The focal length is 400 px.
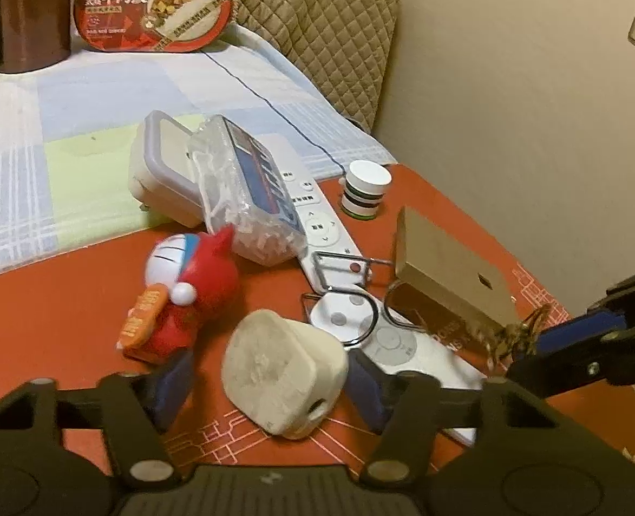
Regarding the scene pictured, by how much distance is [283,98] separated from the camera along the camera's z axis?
409mm

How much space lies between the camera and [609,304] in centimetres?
16.5

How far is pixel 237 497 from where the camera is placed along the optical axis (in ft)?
0.175

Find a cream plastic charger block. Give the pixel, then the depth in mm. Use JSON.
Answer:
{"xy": [284, 379], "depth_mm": 148}

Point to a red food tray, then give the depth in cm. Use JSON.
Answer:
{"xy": [157, 5], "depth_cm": 40.9}

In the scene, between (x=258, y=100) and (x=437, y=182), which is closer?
(x=258, y=100)

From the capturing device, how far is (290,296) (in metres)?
0.223

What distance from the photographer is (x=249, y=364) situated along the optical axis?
159 mm

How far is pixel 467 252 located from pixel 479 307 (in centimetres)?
5.5

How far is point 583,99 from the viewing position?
576 millimetres

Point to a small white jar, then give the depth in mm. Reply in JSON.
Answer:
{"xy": [366, 189], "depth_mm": 273}

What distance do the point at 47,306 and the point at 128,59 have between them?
37.0cm

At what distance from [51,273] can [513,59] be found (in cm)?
80.7

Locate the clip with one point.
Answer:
(511, 338)

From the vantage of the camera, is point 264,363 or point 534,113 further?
point 534,113

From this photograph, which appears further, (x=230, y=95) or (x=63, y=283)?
(x=230, y=95)

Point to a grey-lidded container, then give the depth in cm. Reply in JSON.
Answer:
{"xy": [162, 173], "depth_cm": 20.0}

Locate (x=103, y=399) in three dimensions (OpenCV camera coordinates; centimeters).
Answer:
(-4.9, 3.3, 8.0)

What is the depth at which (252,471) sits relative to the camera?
0.196ft

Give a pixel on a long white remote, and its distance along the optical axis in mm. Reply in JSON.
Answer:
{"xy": [319, 222], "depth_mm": 255}

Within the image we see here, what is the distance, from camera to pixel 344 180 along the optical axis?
28.6 cm

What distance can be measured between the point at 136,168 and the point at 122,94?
0.212 m

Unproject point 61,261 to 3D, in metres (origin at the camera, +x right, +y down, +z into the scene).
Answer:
(-0.144, 0.002, 0.197)
